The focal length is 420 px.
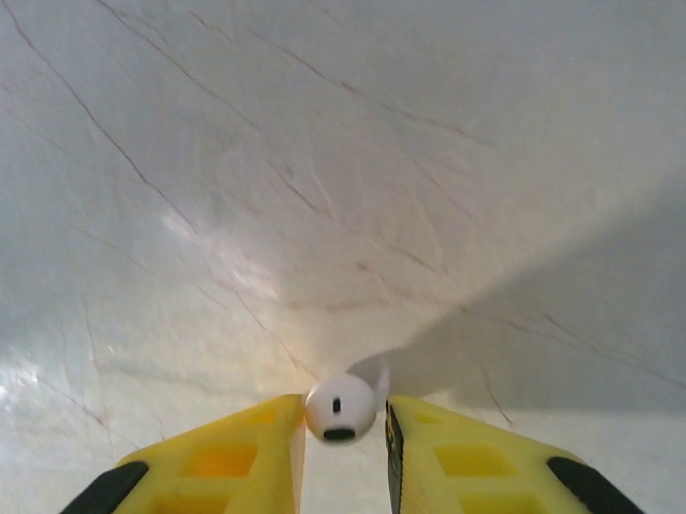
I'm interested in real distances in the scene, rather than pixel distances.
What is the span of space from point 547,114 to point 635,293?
39 mm

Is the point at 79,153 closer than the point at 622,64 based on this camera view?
No

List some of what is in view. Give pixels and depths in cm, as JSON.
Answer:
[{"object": "loose white earbud", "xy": [340, 408], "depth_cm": 9.5}]

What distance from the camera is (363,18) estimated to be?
0.246ft

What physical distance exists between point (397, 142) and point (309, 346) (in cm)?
4.9

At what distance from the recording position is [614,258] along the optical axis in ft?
0.262

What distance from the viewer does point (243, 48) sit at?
0.080 meters

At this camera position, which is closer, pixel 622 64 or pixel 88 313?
pixel 622 64

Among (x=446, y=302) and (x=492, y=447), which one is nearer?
(x=492, y=447)

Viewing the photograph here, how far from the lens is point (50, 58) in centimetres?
8.8

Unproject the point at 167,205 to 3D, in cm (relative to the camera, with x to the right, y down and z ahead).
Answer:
(-3.8, -1.2, 9.3)

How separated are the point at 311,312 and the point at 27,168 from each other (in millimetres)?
74

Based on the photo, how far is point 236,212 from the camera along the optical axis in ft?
0.298

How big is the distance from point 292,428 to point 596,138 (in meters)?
0.075

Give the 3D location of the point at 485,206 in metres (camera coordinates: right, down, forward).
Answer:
(0.028, -0.010, 0.081)

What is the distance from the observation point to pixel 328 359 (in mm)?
98

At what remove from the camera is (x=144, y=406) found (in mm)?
113

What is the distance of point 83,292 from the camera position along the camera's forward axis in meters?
0.105
